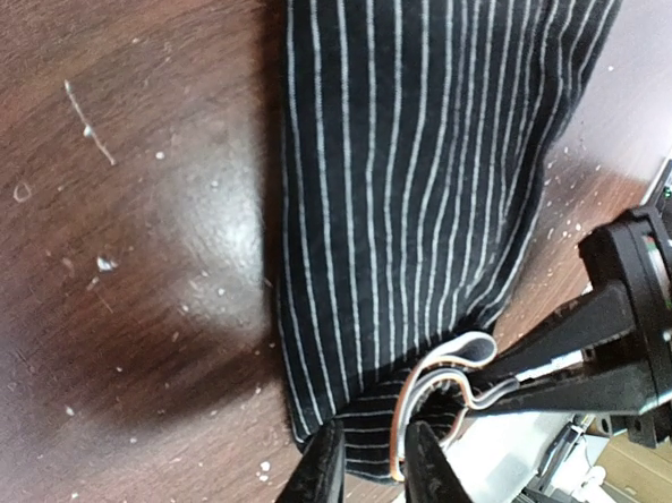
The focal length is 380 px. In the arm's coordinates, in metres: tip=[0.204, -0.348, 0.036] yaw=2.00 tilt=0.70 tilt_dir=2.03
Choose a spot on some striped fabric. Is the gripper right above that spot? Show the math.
Striped fabric: at (436, 73)
Where the gripper would land: (328, 390)
Gap right in the picture ≈ 0.033 m
Gap up in the picture ≈ 0.089 m
Picture right, in the arm's axes = (cos(yaw), sin(yaw)) = (cos(2.00), sin(2.00)) = (-0.416, 0.909)
Picture up, in the arm's axes = (-sin(yaw), cos(yaw)) = (-0.909, -0.416)
Move = gap right × picture right + gap up × picture up = 0.033 × (-0.416, 0.909) + 0.089 × (-0.909, -0.416) = (-0.095, -0.007) m
New position = tip + move = (0.204, -0.348) + (-0.095, -0.007) = (0.109, -0.355) m
Length of the move = √((-0.095)² + (-0.007)²) = 0.095 m
Lined up (within 0.02 m)? 0.095 ≥ 0.02, so no
